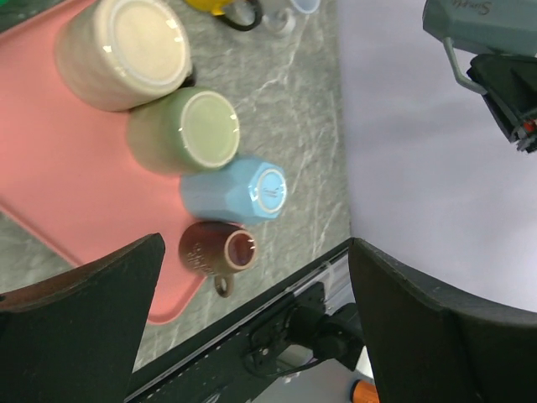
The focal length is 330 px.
1. Does the blue mug at pixel (245, 192) lie on the left-hand or right-hand side of the gripper?
left
2. How far ahead of the fingertips is the pink plastic tray at pixel (73, 185), measured along the gripper's pointing direction? A rough figure will do. Don't use digits.
twelve centimetres
3. Sideways, where's the green mug at pixel (185, 132) compared to the fingertips? A rough figure will do. Don't use digits.
left: seven centimetres
